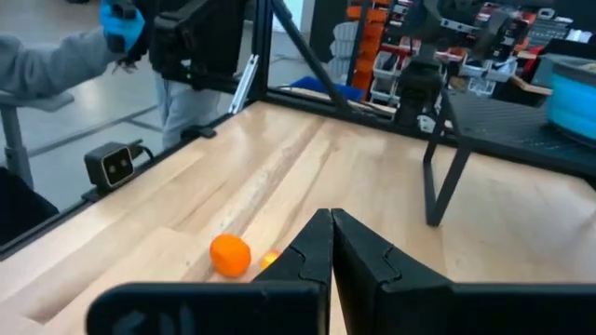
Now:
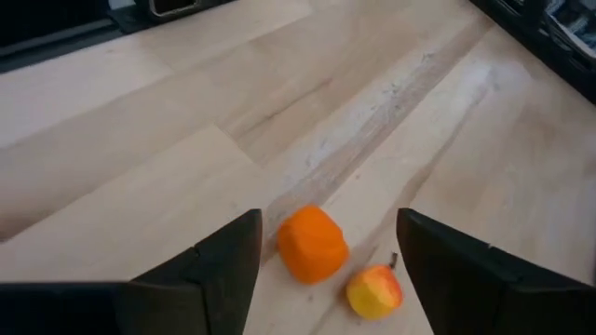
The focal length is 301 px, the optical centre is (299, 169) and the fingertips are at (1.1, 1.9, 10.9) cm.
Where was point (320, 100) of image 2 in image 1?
[222, 193]
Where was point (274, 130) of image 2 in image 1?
[197, 217]
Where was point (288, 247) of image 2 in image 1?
[219, 262]
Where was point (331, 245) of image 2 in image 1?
[242, 251]
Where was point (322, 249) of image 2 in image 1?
[237, 255]
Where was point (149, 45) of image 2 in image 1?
[110, 202]
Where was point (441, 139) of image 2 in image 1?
[305, 187]
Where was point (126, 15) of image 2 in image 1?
[93, 193]
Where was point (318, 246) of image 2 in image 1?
[234, 254]
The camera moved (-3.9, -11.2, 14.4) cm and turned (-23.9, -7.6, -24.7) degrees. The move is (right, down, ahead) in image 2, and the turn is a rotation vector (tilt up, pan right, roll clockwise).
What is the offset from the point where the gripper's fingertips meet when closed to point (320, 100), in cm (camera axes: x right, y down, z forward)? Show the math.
Match in image 1: (222, 193)
Lens distortion: small
Without the rotation = (222, 193) rotated by (23.9, 7.6, 24.7) degrees = (283, 40)
Shift in y = 40 - 100 = -60 px
Pixels from centre = 40 - 169 = -129 px
Depth = (focal length * move down - pixels from centre * move ahead) / shift = (301 * (-11.2) - (-129) * 14.4) / (-60) = (-3371.2 - (-1857.6)) / (-60) = -1513.6 / (-60) = 25.2 cm
Right of the camera = (x - centre x) * depth / focal length = (320 - 299) * 25.2 / 301 = 1.8 cm
Down from the camera = (y - centre y) * depth / focal length = (100 - 169) * 25.2 / 301 = -5.8 cm
Offset = (right, down, depth) - fingertips = (1.8, -5.8, 25.2) - (1.1, 1.9, 10.9) = (0.7, -7.7, 14.3) cm
If I closed now, would that point be between the fingertips? no
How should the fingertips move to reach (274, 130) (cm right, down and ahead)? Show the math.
Match in image 1: (197, 217)
Lens distortion: small
Without the rotation = (197, 217) rotated by (23.9, 7.6, 24.7) degrees = (252, 54)
Shift in y = 54 - 130 = -76 px
Pixels from centre = 54 - 169 = -115 px
Depth = (focal length * move down - pixels from centre * move ahead) / shift = (301 * (-11.2) - (-115) * 14.4) / (-76) = (-3371.2 - (-1656)) / (-76) = -1715.2 / (-76) = 22.6 cm
Right of the camera = (x - centre x) * depth / focal length = (274 - 299) * 22.6 / 301 = -1.9 cm
Down from the camera = (y - centre y) * depth / focal length = (130 - 169) * 22.6 / 301 = -2.9 cm
Offset = (right, down, depth) - fingertips = (-1.9, -2.9, 22.6) - (1.1, 1.9, 10.9) = (-3.0, -4.8, 11.7) cm
If I closed now, would that point be between the fingertips? no
